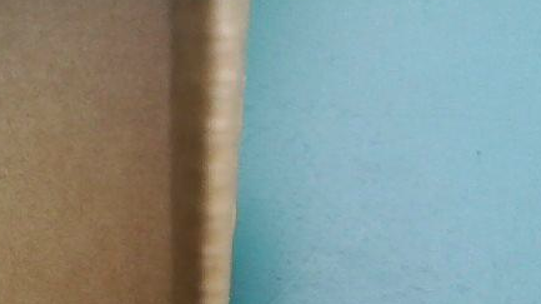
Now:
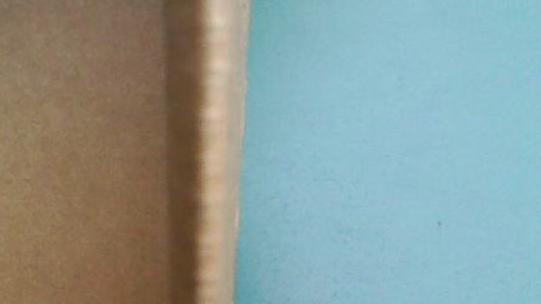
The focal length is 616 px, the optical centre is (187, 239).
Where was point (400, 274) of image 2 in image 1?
[437, 211]
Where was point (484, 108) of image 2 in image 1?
[521, 21]
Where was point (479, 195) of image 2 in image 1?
[521, 118]
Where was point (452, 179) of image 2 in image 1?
[490, 103]
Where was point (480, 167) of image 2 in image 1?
[521, 86]
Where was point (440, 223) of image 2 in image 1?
[479, 151]
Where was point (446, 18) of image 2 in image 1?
out of view
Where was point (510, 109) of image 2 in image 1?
out of view
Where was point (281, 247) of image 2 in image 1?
[305, 191]
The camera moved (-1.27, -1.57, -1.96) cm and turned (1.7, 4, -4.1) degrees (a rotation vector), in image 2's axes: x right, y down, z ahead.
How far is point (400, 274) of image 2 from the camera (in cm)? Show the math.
Same point in image 1: (437, 211)
Lens distortion: small
Without the rotation = (437, 211) rotated by (-1.7, -4, 4.1) degrees = (389, 246)
Disparity in y = 246 − 274 = -28 px
Pixels from centre = 246 − 239 = 7 px
Depth = (focal length × move down − pixels from centre × move ahead) / disparity = (616 × (-1.57) − 7 × (-1.96)) / (-28) = (-967.12 − (-13.72)) / (-28) = -953.4 / (-28) = 34.0 cm
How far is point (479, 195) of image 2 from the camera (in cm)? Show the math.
Same point in image 1: (521, 118)
Lens distortion: small
Without the rotation = (521, 118) rotated by (-1.7, -4, 4.1) degrees = (473, 162)
Disparity in y = 162 − 195 = -33 px
Pixels from centre = 162 − 239 = -77 px
Depth = (focal length × move down − pixels from centre × move ahead) / disparity = (616 × (-1.57) − (-77) × (-1.96)) / (-33) = (-967.12 − 150.92) / (-33) = -1118.04 / (-33) = 33.9 cm
